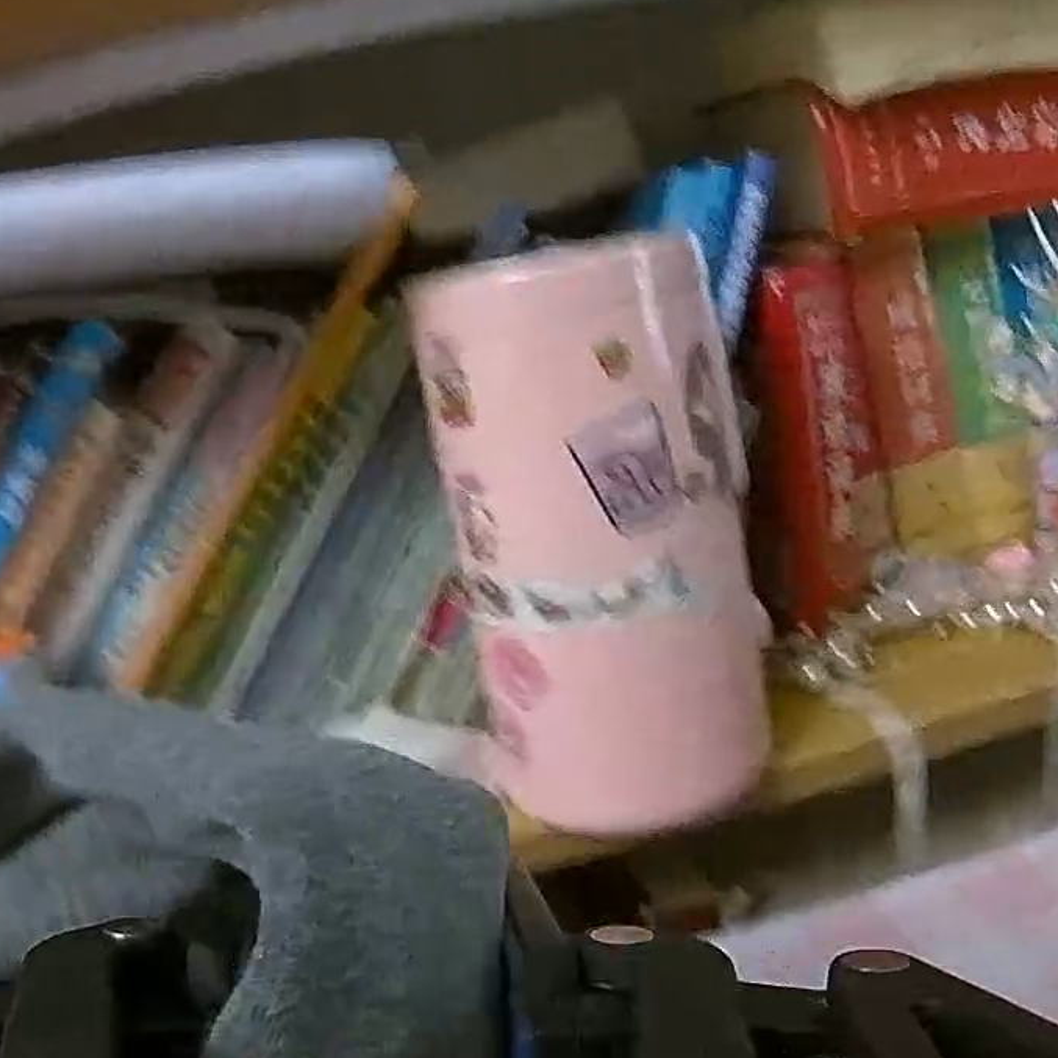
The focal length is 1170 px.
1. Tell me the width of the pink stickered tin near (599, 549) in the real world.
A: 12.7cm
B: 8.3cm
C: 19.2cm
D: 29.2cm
B
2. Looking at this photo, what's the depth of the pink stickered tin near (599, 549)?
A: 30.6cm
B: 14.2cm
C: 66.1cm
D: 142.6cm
A
